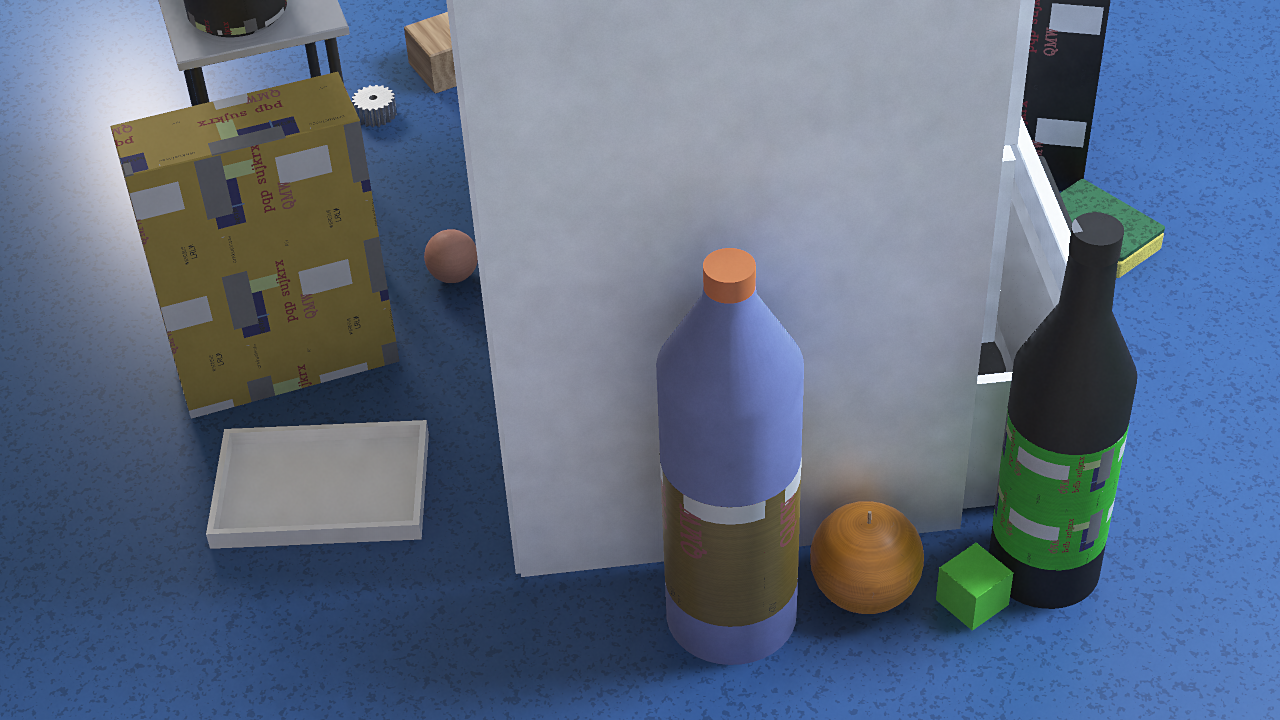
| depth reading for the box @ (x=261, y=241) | 1.41m |
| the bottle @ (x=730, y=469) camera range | 1.18m |
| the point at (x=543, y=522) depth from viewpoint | 1.34m |
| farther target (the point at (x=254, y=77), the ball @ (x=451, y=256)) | the point at (x=254, y=77) |
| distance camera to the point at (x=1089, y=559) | 1.31m |
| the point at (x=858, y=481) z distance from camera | 1.35m |
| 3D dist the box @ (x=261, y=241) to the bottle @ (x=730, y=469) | 0.42m |
